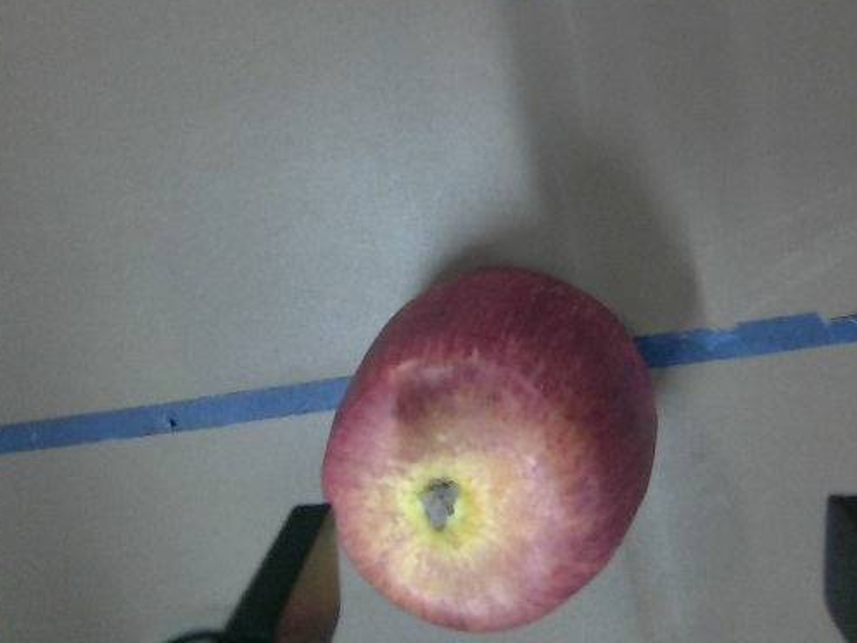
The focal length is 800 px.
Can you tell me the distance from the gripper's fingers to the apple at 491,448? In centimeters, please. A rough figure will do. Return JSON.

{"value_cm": 2}

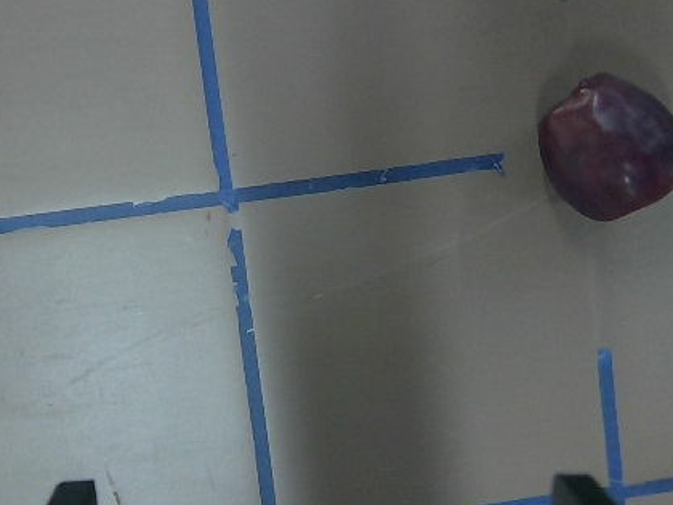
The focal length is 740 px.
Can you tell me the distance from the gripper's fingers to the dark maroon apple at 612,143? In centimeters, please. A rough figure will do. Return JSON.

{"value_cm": 36}

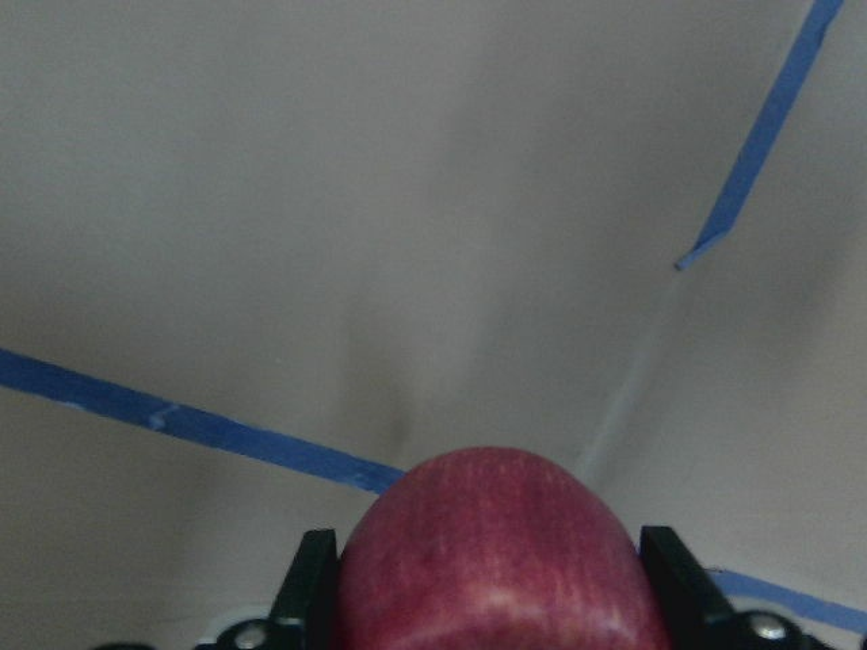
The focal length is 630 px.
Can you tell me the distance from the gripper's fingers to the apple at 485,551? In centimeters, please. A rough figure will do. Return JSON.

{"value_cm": 4}

